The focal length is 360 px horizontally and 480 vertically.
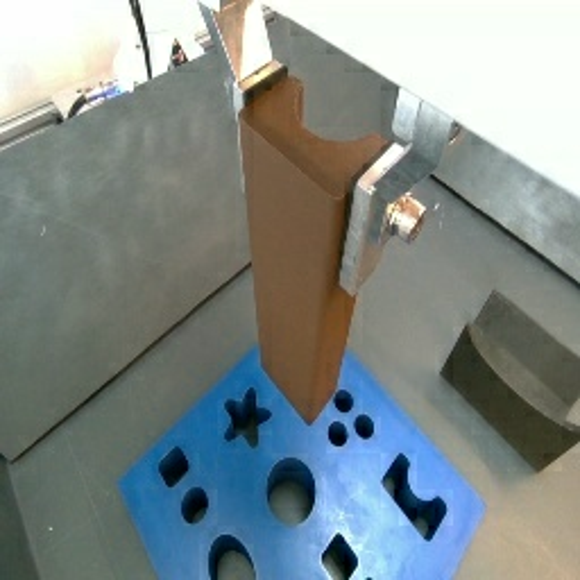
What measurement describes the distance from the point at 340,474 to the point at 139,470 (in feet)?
0.579

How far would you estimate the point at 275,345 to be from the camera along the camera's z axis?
0.663 feet

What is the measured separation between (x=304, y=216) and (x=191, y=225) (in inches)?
13.41

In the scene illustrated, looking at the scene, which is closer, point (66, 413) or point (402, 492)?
point (402, 492)

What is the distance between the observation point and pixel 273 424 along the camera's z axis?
32.9 cm

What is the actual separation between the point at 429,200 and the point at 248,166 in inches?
19.50

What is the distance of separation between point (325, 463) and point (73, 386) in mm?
273

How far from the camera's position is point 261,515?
0.959 ft

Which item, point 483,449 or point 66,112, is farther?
point 66,112

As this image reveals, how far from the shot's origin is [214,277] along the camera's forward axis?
18.08 inches

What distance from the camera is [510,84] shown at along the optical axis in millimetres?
63

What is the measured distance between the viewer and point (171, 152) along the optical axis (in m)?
0.427

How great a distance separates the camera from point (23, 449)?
0.358m

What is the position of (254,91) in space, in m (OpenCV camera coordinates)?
(-0.011, -0.057, 0.133)

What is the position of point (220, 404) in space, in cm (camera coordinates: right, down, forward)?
(-6.0, 8.0, 33.9)

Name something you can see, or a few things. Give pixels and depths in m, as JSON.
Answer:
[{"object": "blue board", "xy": [363, 483], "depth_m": 0.305}]

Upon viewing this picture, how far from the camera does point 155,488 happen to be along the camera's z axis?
11.88 inches

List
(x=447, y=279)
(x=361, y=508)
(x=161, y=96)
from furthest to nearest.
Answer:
(x=447, y=279) → (x=161, y=96) → (x=361, y=508)
